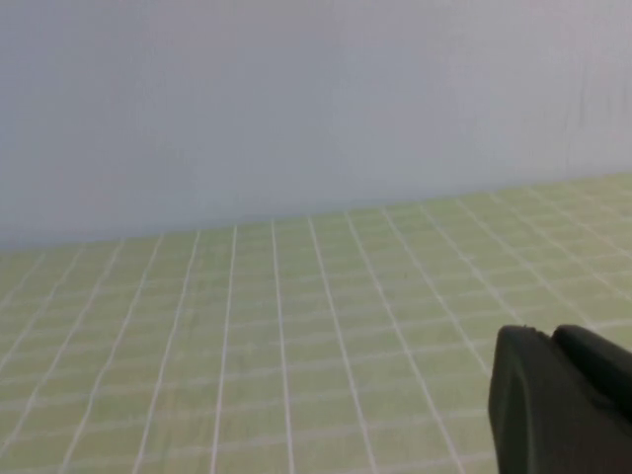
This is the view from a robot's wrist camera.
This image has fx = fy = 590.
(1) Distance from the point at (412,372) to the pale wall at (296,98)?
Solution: 35.3 cm
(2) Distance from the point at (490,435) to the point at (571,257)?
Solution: 23.2 cm
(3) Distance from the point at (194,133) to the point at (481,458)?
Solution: 45.8 cm
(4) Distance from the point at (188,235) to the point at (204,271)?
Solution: 10.7 cm
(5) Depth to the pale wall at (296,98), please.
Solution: 64.1 cm
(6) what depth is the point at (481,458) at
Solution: 32.4 cm
